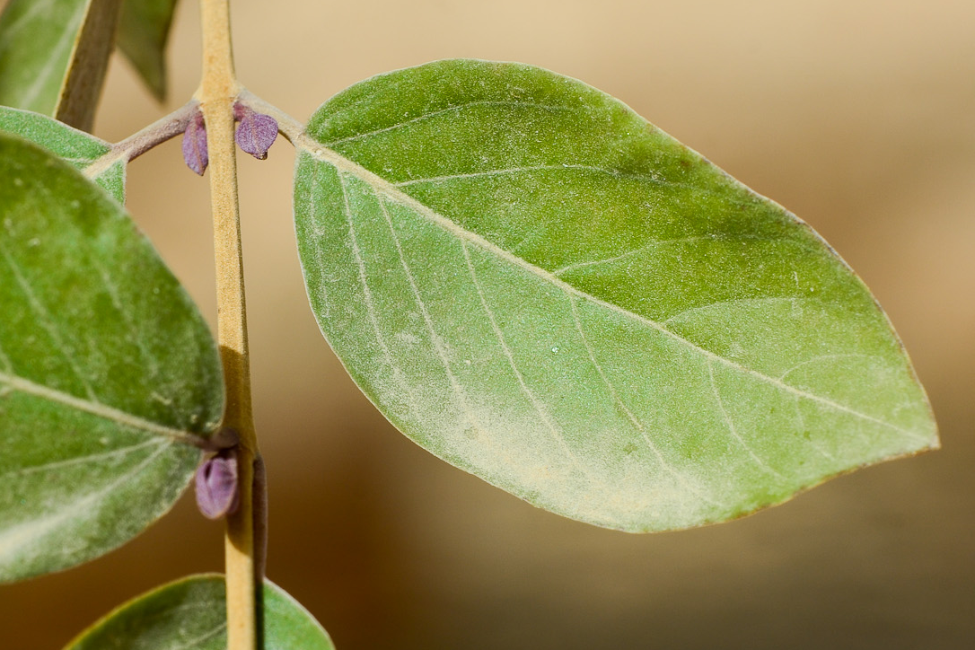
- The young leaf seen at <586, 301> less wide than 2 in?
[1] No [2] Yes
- 2
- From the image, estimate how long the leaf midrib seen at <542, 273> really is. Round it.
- 2 in.
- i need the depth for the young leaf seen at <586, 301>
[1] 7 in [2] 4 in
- 2
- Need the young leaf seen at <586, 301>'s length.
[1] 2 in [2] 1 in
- 1
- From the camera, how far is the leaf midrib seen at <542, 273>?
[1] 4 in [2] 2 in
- 1
